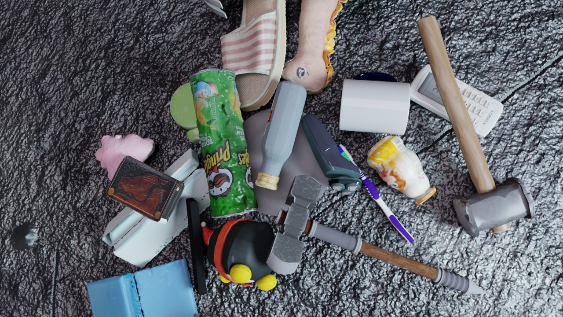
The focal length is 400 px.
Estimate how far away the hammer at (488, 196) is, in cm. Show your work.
Edge pixels: (418, 19), (526, 218)
Physical span across the view ≈ 32.7 cm
Apparent span = √((526 - 418)² + (218 - 19)²) = 226 px
Depth = focal length × physical span / apparent span = 400 × 32.7 / 226 = 57.9 cm
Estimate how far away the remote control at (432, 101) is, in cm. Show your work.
Edge pixels: (413, 78), (496, 122)
Physical span across the view ≈ 14.5 cm
Apparent span = √((496 - 413)² + (122 - 78)²) = 94 px
Depth = focal length × physical span / apparent span = 400 × 14.5 / 94 = 61.7 cm
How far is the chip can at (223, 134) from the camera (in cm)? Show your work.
Edge pixels: (211, 68), (234, 215)
Physical span across the view ≈ 22.8 cm
Apparent span = √((234 - 211)² + (215 - 68)²) = 149 px
Depth = focal length × physical span / apparent span = 400 × 22.8 / 149 = 61.2 cm
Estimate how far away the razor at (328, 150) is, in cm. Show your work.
Edge pixels: (301, 118), (358, 188)
Physical span across the view ≈ 14.0 cm
Apparent span = √((358 - 301)² + (188 - 118)²) = 90 px
Depth = focal length × physical span / apparent span = 400 × 14.0 / 90 = 62.2 cm
